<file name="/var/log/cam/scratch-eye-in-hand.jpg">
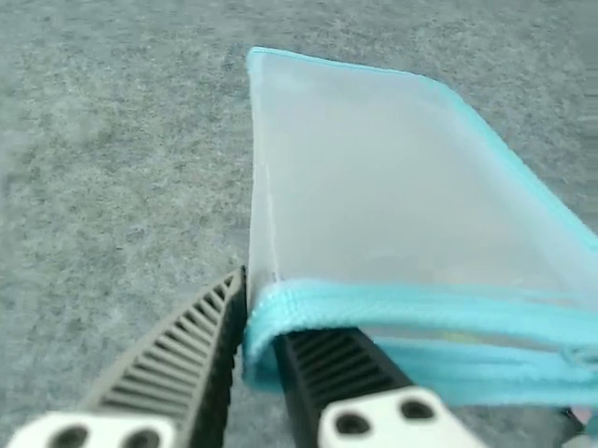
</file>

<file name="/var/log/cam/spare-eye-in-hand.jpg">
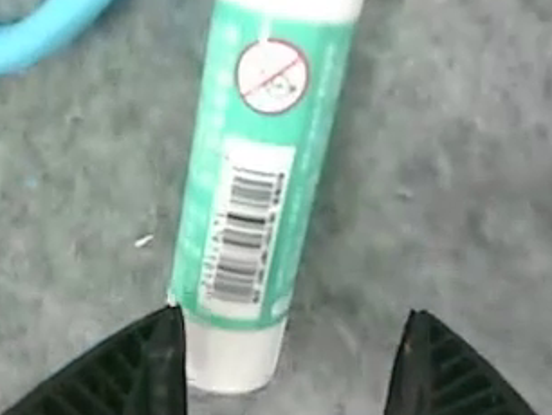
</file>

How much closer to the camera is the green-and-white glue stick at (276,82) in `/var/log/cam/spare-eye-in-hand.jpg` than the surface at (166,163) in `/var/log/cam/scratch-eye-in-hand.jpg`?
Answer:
0.117m.
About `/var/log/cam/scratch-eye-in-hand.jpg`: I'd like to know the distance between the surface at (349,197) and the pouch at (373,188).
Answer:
0.015m.
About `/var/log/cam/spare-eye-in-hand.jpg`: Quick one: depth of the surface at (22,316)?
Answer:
0.145m.
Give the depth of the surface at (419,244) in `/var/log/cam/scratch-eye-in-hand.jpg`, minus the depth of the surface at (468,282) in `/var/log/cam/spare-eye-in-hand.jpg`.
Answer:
0.061m.
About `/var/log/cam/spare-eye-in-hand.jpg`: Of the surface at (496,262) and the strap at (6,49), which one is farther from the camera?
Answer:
The surface at (496,262).
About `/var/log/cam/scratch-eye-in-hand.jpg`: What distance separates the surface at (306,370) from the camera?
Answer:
0.089m.
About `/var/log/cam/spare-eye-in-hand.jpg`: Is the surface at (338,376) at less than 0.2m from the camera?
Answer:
Yes.
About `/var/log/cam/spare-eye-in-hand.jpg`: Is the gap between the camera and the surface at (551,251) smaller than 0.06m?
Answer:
No.
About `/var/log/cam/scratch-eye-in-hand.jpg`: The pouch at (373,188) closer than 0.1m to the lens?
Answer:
No.
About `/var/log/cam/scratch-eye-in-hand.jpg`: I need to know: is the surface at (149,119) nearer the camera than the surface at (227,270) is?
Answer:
No.
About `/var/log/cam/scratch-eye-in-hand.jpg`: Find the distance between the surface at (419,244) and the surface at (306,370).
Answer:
0.130m.
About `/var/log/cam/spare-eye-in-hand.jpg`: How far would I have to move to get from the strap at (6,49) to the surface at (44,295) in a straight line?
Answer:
0.045m.
